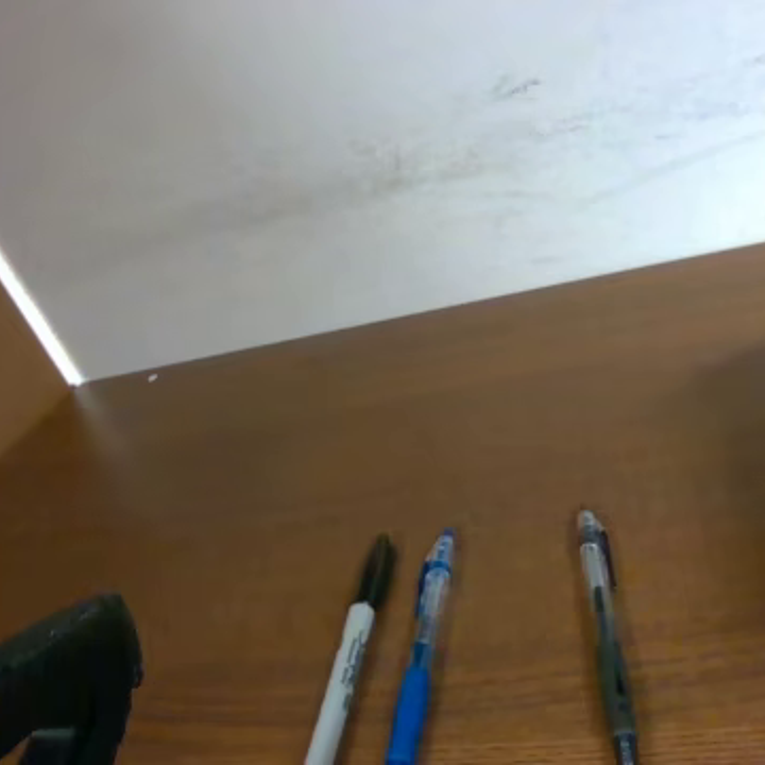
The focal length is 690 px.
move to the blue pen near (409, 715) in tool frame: 27 millimetres left, 166 millimetres down, 117 millimetres forward
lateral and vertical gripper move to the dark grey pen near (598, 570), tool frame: 54 millimetres right, 142 millimetres down
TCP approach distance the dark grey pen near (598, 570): 174 millimetres
